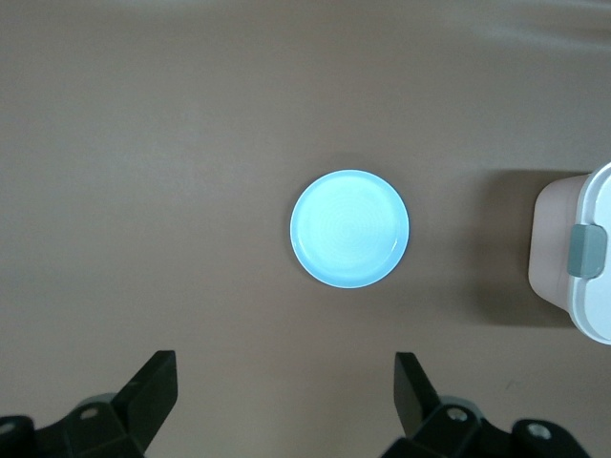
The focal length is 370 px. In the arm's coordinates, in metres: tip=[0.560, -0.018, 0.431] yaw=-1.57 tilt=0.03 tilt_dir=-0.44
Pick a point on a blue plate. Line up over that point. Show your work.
Blue plate: pixel (350, 230)
Where the gripper would land: (299, 256)
Error right in the picture ≈ 0.084 m
Error up in the picture ≈ 0.040 m
Picture right, in the arm's axes = (cos(yaw), sin(yaw)) = (cos(-1.57), sin(-1.57)) = (0.001, -1.000)
Picture up, in the arm's axes = (-sin(yaw), cos(yaw)) = (1.000, 0.001)
Move = error right * picture right + error up * picture up = 0.084 * (0.001, -1.000) + 0.040 * (1.000, 0.001) = (0.040, -0.084) m
Target = tip + move = (0.560, -0.018) + (0.040, -0.084) = (0.600, -0.102) m
Length of the move = sqrt(0.040^2 + (-0.084)^2) = 0.093 m
Lined up before the move (within 0.02 m)? 0.093 >= 0.02, so no
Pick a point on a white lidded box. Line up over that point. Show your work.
White lidded box: pixel (582, 259)
Where the gripper would land: (299, 256)
Error right in the picture ≈ 0.349 m
Error up in the picture ≈ 0.006 m
Picture right, in the arm's axes = (cos(yaw), sin(yaw)) = (cos(-1.57), sin(-1.57)) = (0.001, -1.000)
Picture up, in the arm's axes = (-sin(yaw), cos(yaw)) = (1.000, 0.001)
Move = error right * picture right + error up * picture up = 0.349 * (0.001, -1.000) + 0.006 * (1.000, 0.001) = (0.006, -0.349) m
Target = tip + move = (0.560, -0.018) + (0.006, -0.349) = (0.566, -0.367) m
Length of the move = sqrt(0.006^2 + (-0.349)^2) = 0.349 m
Lined up before the move (within 0.02 m)? 0.349 >= 0.02, so no
